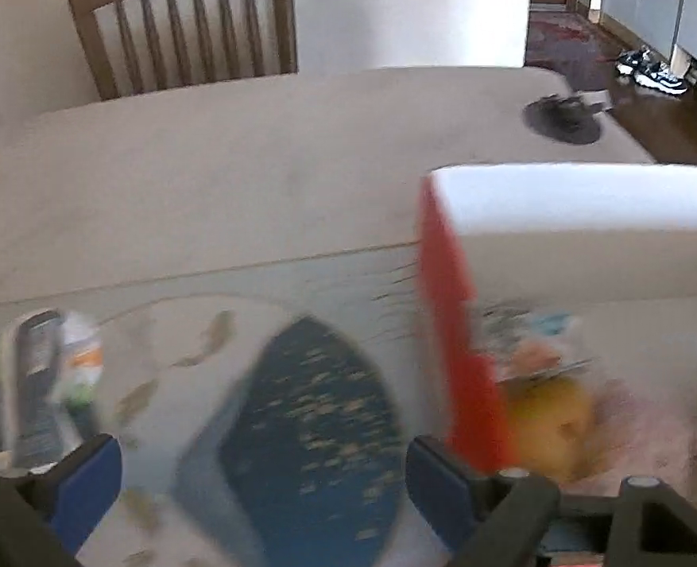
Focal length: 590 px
| distance camera to the packet at x=41, y=393 (cm) | 26.4 |
| deeper of the blue-patterned mat at x=311, y=448 and the box at x=462, y=353 | blue-patterned mat |
| farther from camera (the spot at x=242, y=48 vs the spot at x=559, y=541) | spot at x=242, y=48 |
| dist the box at x=462, y=353 to the packet at x=41, y=393 (cm) | 20.3 |
| distance between the spot at x=21, y=417 and the blue-patterned mat at x=311, y=448 (cm) | 15.7 |
| more distant of the spot at x=175, y=231 / the spot at x=21, y=417 | spot at x=175, y=231 |
| more distant: the spot at x=486, y=456 or the spot at x=340, y=1 | spot at x=340, y=1 |
